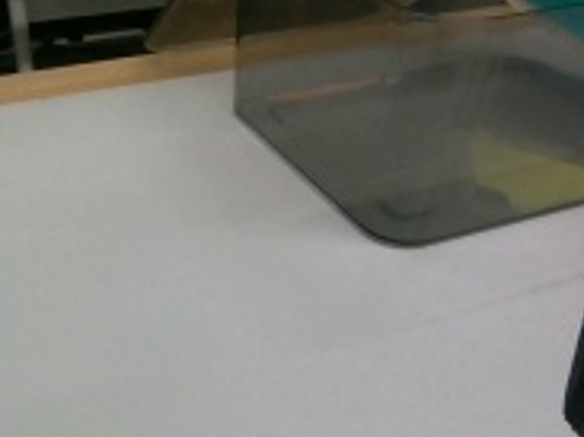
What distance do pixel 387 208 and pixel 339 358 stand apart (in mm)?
80

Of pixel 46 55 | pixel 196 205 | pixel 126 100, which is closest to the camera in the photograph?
pixel 196 205

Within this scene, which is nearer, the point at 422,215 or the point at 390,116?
the point at 390,116

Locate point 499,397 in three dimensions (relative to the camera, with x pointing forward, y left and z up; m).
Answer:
(0.245, -0.068, -0.060)

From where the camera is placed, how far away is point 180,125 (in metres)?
0.393

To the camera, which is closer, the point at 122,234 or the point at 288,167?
the point at 122,234

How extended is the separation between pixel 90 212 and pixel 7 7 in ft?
4.855

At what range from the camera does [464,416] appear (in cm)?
23.6

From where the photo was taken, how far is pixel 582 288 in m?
0.300

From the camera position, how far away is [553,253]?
0.320m

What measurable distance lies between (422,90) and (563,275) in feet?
0.328

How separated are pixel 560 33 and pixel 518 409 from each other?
140 mm

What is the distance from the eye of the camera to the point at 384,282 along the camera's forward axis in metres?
0.291

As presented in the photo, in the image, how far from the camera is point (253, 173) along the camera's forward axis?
356mm

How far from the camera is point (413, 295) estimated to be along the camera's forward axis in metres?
0.286

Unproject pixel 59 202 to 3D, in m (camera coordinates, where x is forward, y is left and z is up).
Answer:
(0.318, 0.111, 0.008)

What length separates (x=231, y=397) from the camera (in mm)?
230

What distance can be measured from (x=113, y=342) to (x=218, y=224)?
0.088 meters

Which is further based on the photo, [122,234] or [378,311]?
[122,234]

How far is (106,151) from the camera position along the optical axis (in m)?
0.363

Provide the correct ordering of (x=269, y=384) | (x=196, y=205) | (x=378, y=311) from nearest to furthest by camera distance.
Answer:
1. (x=269, y=384)
2. (x=378, y=311)
3. (x=196, y=205)

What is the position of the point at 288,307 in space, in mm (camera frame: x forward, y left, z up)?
(272, 2, -35)
